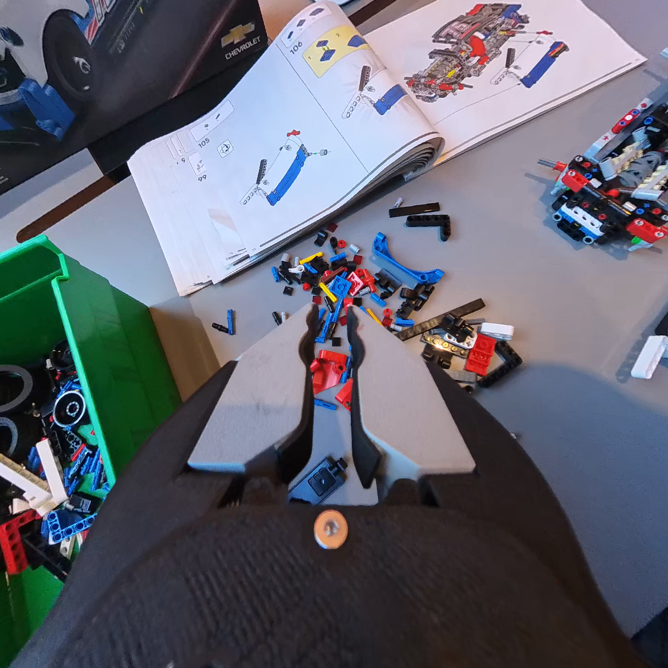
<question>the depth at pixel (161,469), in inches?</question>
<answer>about 2.5in</answer>
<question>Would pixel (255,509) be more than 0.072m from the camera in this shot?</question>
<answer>no</answer>
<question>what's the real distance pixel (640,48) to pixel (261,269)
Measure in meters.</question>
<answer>about 0.450m</answer>
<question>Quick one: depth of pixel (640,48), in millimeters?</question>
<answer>about 288mm</answer>
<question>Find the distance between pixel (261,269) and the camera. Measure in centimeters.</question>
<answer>about 27.6cm</answer>
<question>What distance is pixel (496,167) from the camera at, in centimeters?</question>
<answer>about 27.6cm</answer>
